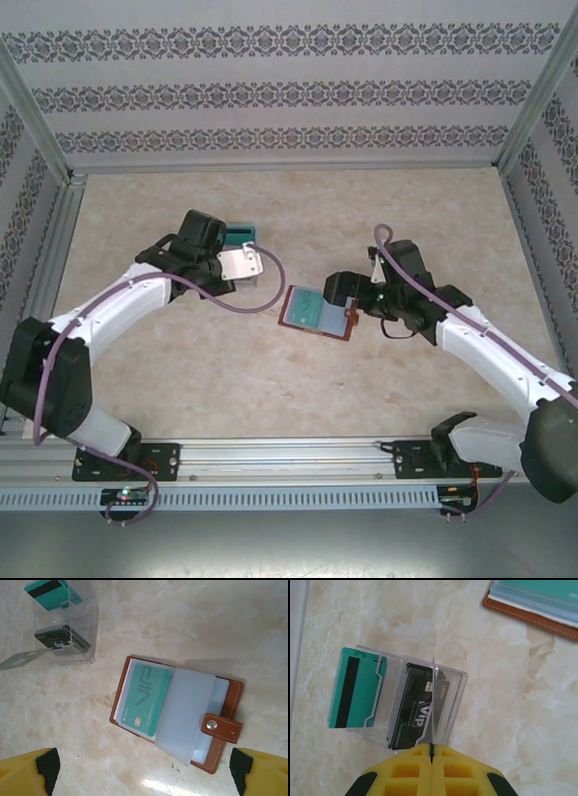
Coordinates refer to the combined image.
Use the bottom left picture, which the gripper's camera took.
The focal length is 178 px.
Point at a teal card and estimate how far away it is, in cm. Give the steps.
Position in the image: (146, 699)
Endpoints: (136, 730), (153, 666)
Size in the image = √((153 − 136)² + (730 − 666)²) = 66 px
Actual size ≈ 8.7 cm
Depth = focal length × actual size / size in the image = 178 × 8.7 / 66 = 23.5 cm
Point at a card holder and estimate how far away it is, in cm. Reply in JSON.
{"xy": [180, 715], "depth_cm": 20.1}
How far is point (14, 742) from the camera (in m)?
0.43
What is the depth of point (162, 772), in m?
0.22
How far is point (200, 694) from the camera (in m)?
0.19
